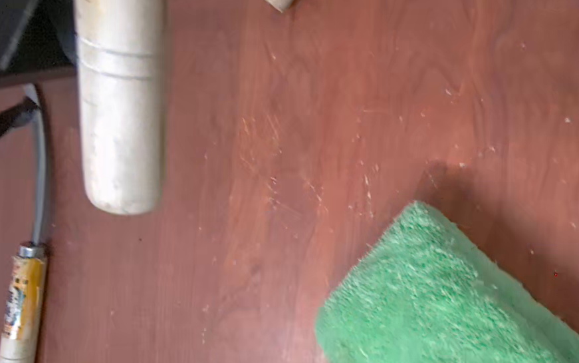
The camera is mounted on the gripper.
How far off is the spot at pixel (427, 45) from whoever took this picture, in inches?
9.3 inches
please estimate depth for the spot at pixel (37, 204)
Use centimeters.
40.3 centimeters
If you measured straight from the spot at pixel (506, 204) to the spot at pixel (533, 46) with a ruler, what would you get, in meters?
0.074 meters
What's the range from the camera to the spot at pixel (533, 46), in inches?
8.1 inches
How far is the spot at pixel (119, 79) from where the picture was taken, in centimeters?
14.0 centimeters
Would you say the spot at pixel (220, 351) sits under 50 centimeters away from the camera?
yep
